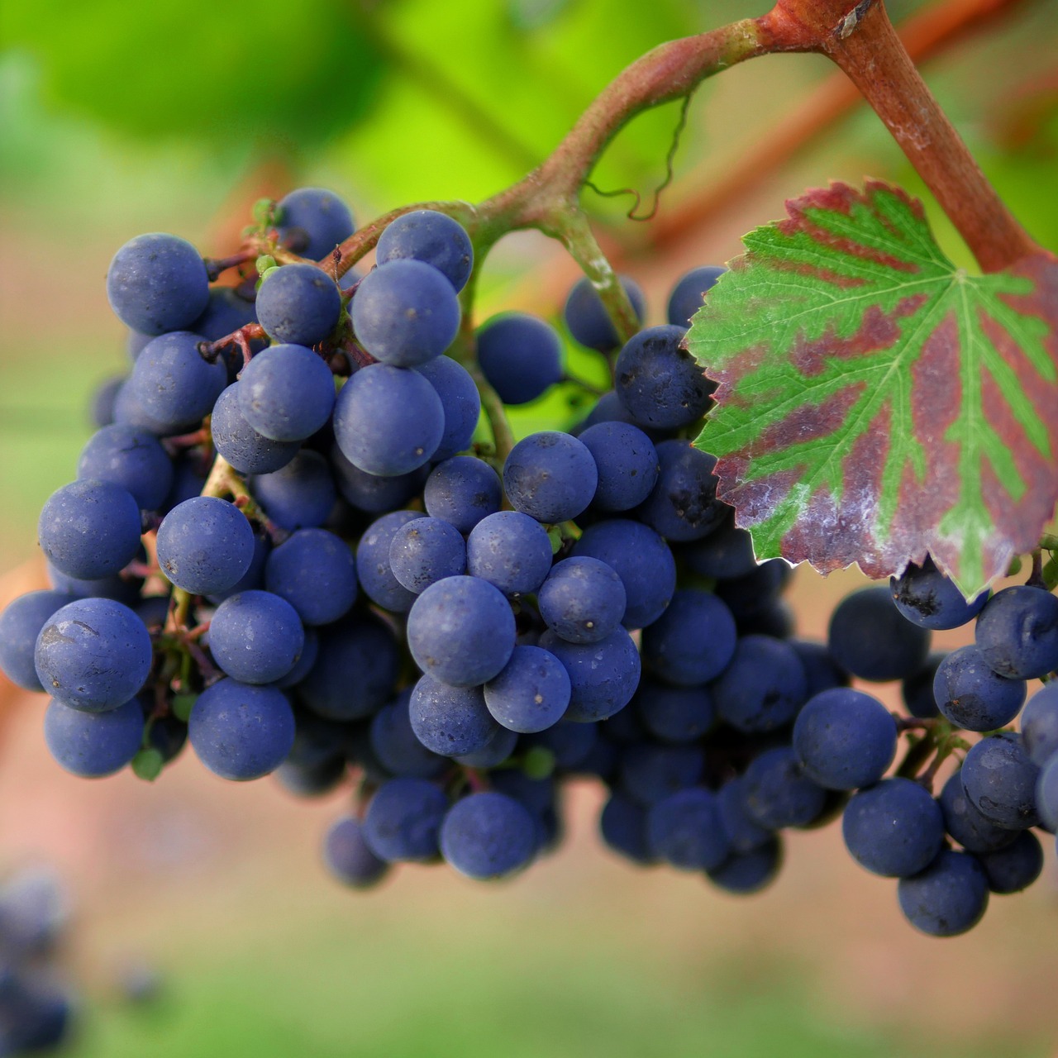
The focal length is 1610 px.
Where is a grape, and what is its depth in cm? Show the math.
Position in the image: (93, 655)
Opposite edges: (37, 669), (150, 638)
Span in pixels = √((150 − 37)² + (669 − 638)²) = 117 px
True span ≈ 1.4 cm
Distance from the camera = focal length × true span / span in pixels = 1610 × 1.4 / 117 = 19.3 cm
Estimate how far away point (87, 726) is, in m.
0.209
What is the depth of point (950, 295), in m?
0.198
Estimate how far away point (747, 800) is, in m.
0.232
